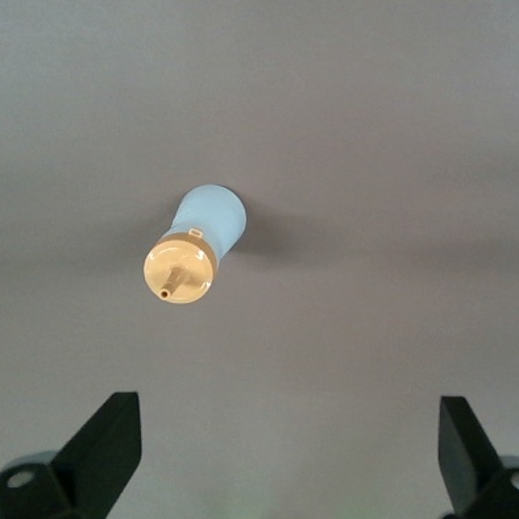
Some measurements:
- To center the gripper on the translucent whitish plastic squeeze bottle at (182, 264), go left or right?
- Left.
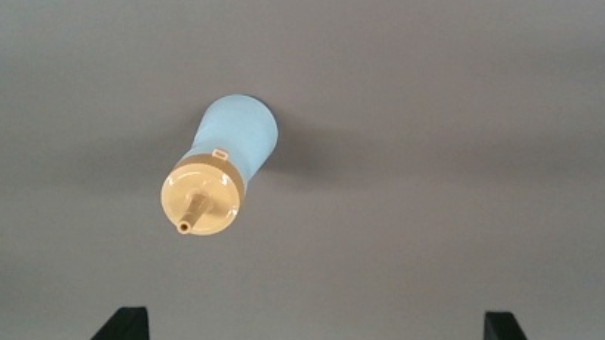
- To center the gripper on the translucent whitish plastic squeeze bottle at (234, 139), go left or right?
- Left.
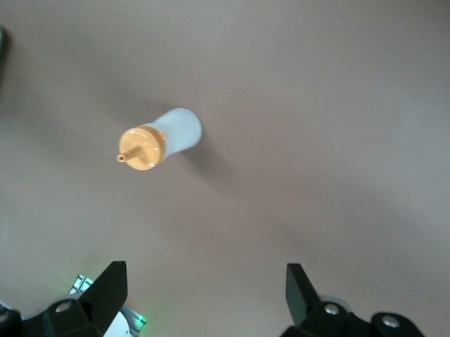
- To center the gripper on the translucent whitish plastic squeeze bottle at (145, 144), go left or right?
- Left.
